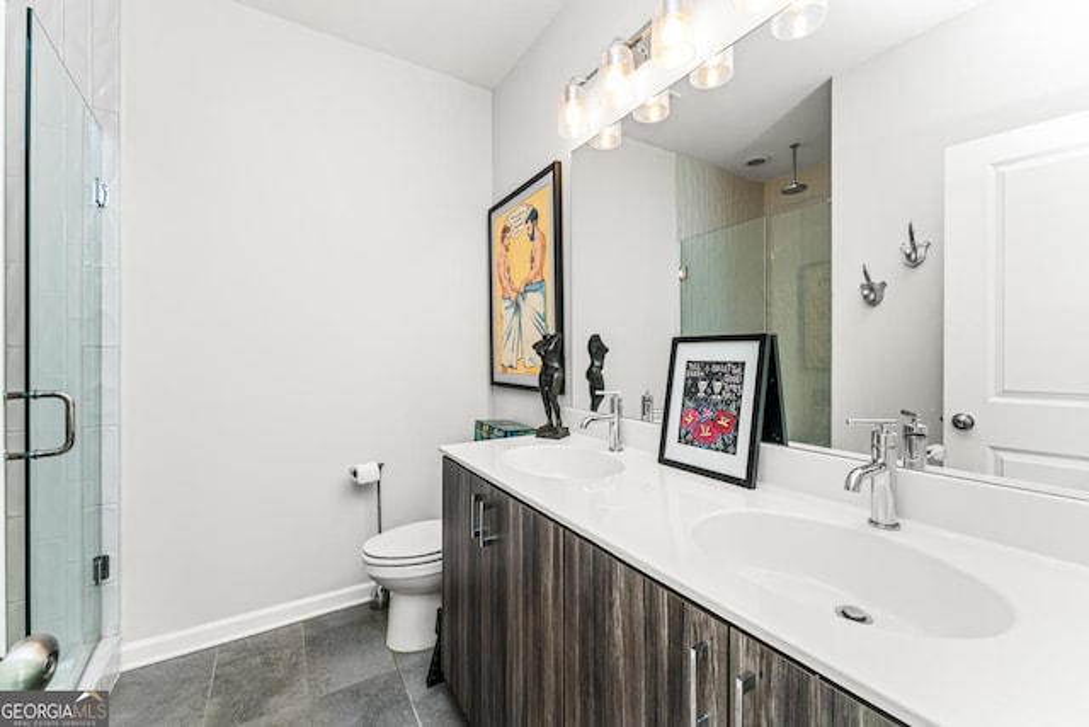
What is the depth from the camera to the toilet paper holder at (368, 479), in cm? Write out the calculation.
Opposite edges: (379, 461), (378, 533)
Actual span across the view ≈ 33.5 cm
Apparent span = √((379 − 378)² + (533 − 461)²) = 72 px
Focal length ≈ 470 px
Depth = focal length × actual span ÷ apparent span = 470 × 33.5 ÷ 72 = 218.7 cm
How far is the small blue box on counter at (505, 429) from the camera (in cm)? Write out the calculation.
Opposite edges: (473, 430), (535, 427)
Actual span across the view ≈ 29.2 cm
Apparent span = √((535 − 473)² + (430 − 427)²) = 62 px
Depth = focal length × actual span ÷ apparent span = 470 × 29.2 ÷ 62 = 221.4 cm
